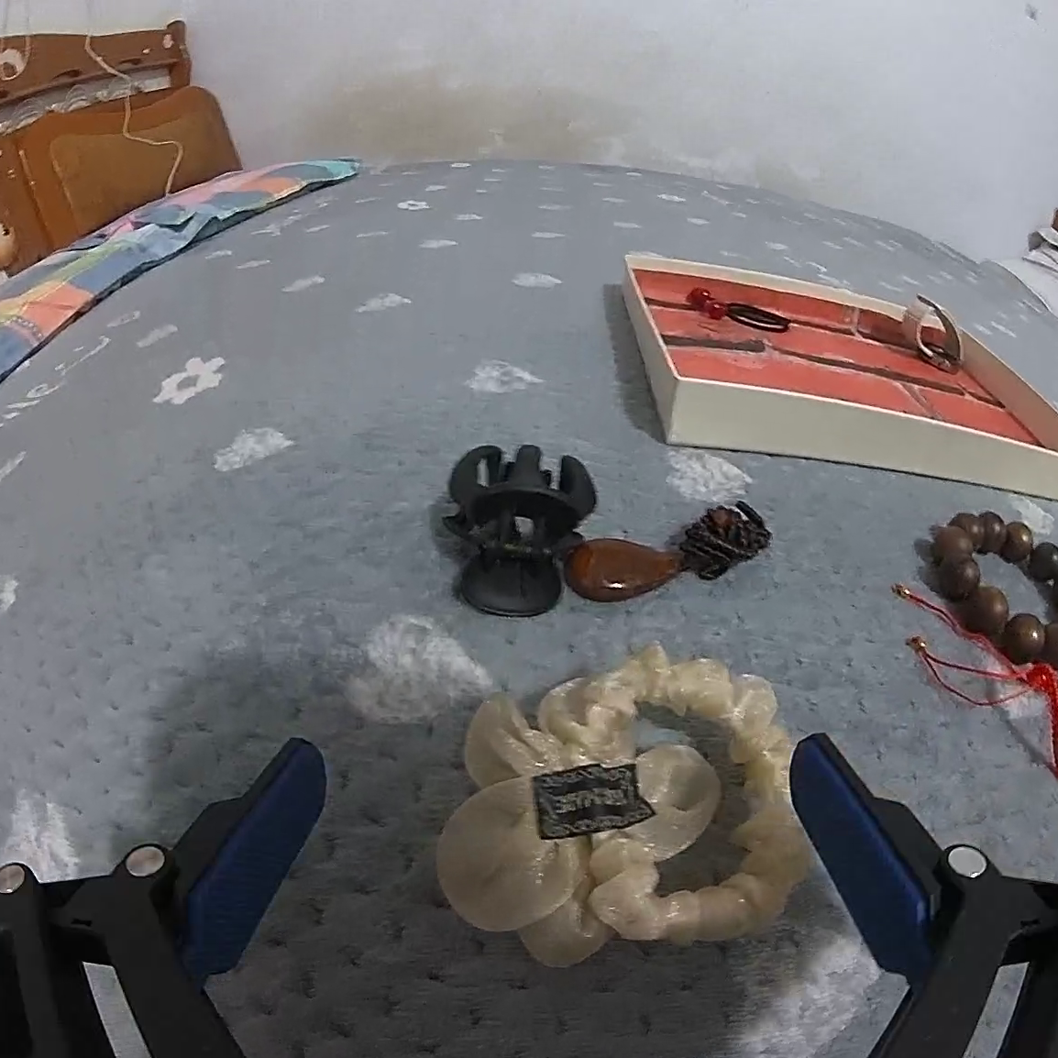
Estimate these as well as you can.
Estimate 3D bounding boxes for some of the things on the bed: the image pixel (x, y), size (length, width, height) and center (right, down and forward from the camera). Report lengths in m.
- black hair claw clip: [520, 523], [0.042, 0.041, 0.034], [-0.003, 0.000, 0.176] m

